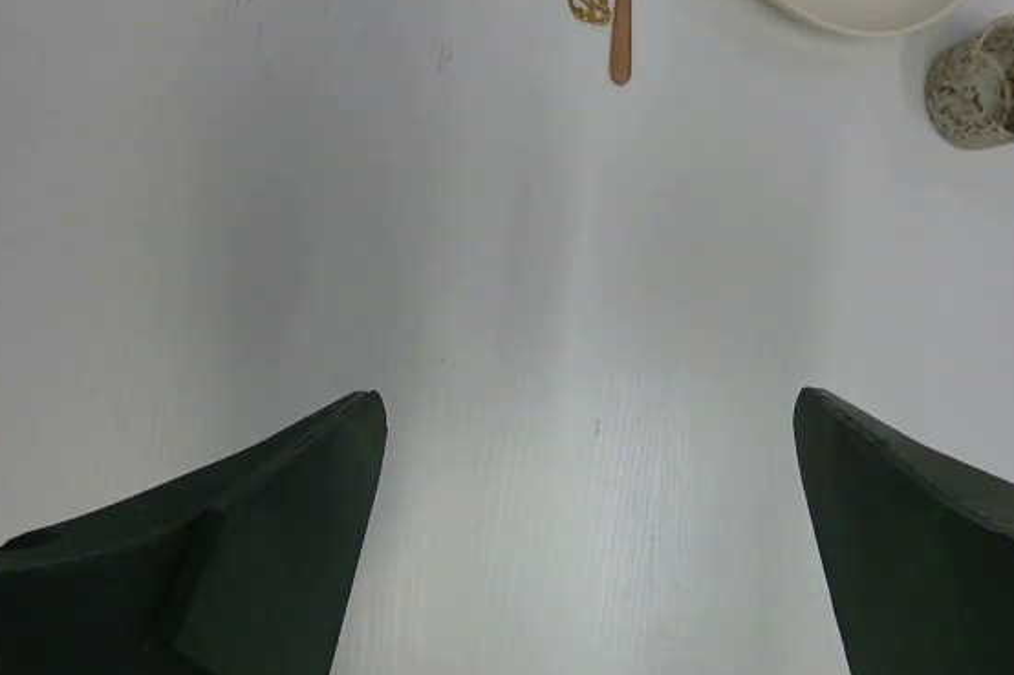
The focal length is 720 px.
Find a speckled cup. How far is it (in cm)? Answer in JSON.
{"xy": [998, 86], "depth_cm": 43.5}
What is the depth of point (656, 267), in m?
0.372
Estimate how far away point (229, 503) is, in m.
0.088
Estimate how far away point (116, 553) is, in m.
0.069
